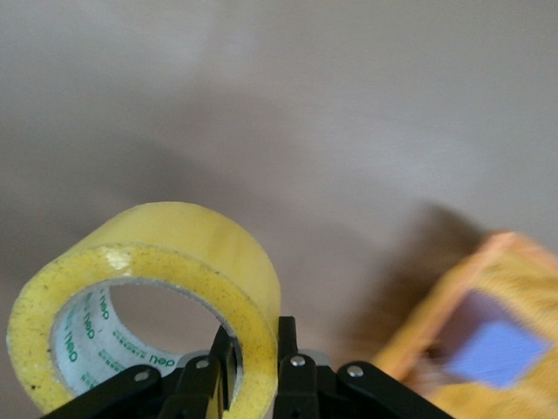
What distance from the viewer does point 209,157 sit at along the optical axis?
331mm

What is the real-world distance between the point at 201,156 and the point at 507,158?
0.296 meters

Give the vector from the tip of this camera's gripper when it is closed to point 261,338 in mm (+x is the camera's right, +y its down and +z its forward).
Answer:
(3, -10, -32)

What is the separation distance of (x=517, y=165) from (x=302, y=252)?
225mm

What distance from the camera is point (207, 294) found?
125 millimetres

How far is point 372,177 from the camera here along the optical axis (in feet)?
1.082

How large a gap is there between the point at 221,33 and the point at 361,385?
30.5 centimetres

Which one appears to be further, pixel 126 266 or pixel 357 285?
pixel 357 285

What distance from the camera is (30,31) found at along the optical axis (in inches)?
12.18

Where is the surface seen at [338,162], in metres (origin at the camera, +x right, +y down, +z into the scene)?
(0.056, -0.047, 0.328)

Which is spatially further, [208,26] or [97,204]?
[97,204]

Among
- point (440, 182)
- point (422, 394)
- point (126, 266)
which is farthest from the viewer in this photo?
point (422, 394)

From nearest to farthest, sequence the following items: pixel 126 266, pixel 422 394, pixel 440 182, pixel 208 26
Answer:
pixel 126 266 < pixel 208 26 < pixel 440 182 < pixel 422 394

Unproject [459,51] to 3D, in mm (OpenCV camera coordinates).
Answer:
(162, -143, 302)

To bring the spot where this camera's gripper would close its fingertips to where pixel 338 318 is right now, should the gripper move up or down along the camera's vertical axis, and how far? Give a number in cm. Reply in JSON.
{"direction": "down", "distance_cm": 5.6}

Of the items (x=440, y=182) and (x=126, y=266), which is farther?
(x=440, y=182)

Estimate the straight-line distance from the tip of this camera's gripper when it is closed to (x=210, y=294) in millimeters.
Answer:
51

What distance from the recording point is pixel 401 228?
1.111 ft

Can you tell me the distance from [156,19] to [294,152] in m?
0.173

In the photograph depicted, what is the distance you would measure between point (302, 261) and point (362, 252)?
0.062m

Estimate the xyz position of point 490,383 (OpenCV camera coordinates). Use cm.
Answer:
(19.0, 15.6, 30.2)

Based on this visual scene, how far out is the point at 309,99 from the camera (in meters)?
0.315

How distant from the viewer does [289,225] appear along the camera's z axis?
0.344 meters

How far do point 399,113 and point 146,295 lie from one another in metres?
0.320

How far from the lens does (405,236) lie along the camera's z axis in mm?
340

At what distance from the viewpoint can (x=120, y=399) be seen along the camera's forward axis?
0.318 feet

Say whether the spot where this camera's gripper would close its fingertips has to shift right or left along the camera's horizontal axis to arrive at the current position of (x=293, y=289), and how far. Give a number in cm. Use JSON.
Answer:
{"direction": "right", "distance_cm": 2.4}
